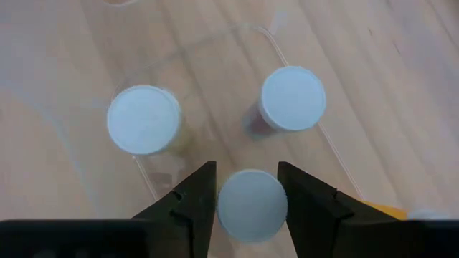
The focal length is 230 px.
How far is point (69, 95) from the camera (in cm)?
15.2
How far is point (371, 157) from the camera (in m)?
0.163
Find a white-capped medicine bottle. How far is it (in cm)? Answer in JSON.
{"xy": [252, 204], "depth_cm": 8.4}
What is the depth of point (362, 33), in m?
0.175
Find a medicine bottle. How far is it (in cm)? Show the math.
Pixel: (293, 97)
Edge pixels: (276, 70), (288, 131)
Span in the image = √((288 - 276)² + (131 - 70)²) = 62 px
Physical span ≈ 2.5 cm
Distance = focal length × physical span / span in the image = 230 × 2.5 / 62 = 9.3 cm
